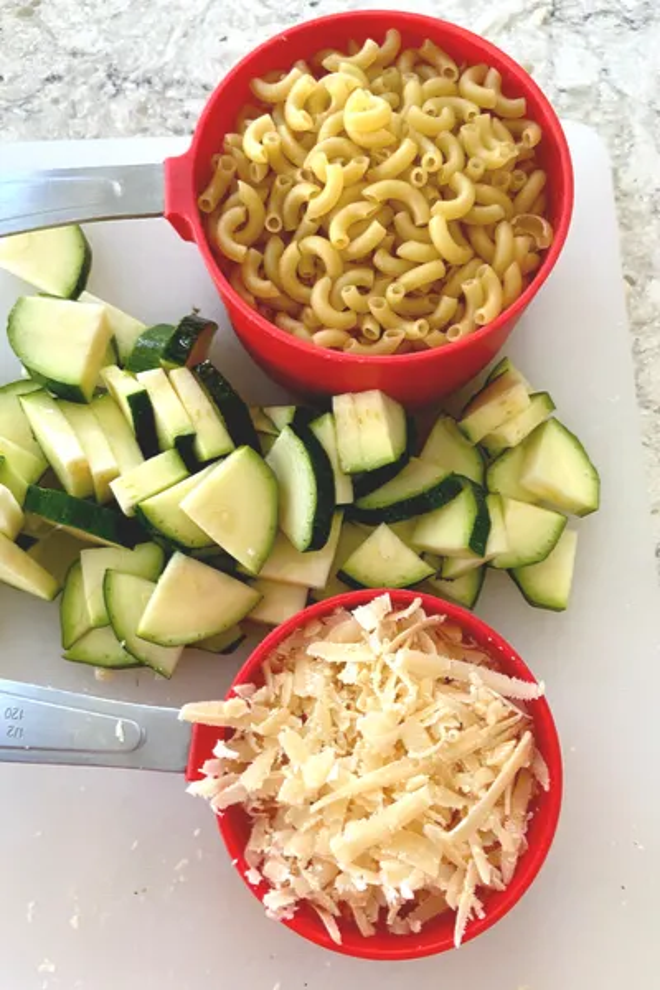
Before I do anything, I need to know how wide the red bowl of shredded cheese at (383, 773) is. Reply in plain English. roughly 7.8 cm
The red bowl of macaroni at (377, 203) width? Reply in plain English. Somewhere near 8.9 cm.
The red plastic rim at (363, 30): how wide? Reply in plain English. Approximately 8.9 cm.
